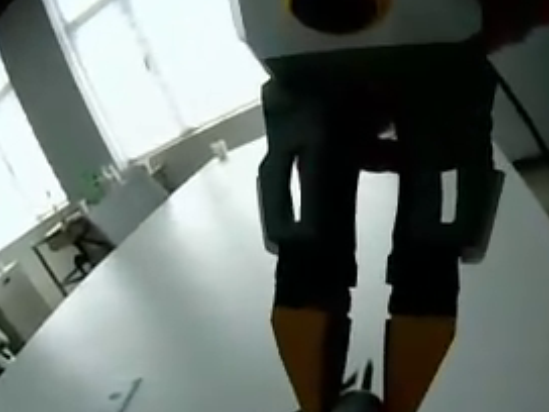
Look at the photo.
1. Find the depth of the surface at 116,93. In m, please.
2.907 m
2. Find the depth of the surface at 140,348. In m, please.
0.643 m
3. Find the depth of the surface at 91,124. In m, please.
3.022 m
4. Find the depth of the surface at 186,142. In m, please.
2.826 m
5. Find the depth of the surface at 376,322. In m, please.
0.438 m
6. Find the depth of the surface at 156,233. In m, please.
1.304 m
